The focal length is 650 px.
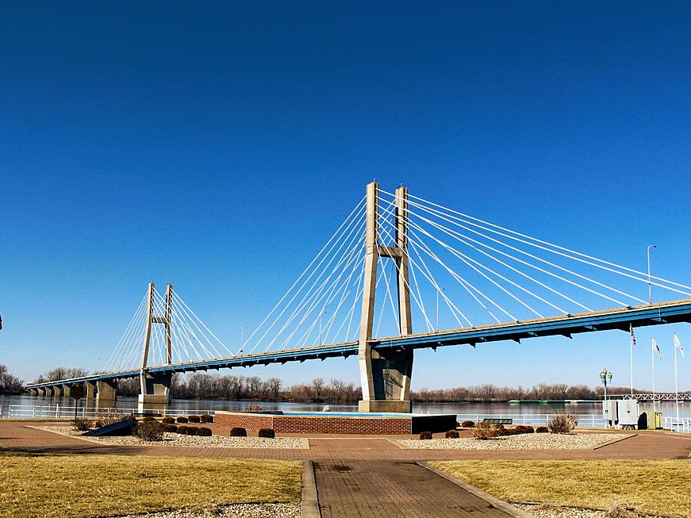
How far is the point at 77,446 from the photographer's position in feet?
74.9

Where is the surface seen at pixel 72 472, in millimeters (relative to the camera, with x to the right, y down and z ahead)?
(-6102, 4781, 14627)

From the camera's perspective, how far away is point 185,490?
13104mm

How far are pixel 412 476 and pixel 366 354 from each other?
36.2 m

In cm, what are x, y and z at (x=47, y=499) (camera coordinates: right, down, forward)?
(-532, 431, 1171)

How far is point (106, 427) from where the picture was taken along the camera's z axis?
89.7 ft

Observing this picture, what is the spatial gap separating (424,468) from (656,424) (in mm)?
28341

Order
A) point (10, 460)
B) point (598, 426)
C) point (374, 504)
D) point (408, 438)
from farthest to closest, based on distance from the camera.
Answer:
point (598, 426), point (408, 438), point (10, 460), point (374, 504)

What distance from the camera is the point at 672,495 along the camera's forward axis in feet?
42.7

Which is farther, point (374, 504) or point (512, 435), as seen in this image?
point (512, 435)

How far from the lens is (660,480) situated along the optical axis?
1492cm

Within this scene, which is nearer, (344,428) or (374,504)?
(374,504)

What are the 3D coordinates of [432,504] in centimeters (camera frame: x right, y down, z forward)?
(171, 480, 1262)

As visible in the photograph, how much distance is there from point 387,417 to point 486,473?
16796 mm

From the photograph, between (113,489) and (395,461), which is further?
(395,461)

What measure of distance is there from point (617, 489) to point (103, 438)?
1995 cm

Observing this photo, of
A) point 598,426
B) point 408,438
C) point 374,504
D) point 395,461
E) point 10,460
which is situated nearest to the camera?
point 374,504

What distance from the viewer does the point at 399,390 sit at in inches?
2144

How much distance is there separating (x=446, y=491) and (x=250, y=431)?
21.0 metres

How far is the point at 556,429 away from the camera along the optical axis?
31.5 meters

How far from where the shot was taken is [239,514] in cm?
1129

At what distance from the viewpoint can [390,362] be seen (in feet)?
178

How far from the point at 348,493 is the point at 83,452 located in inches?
425
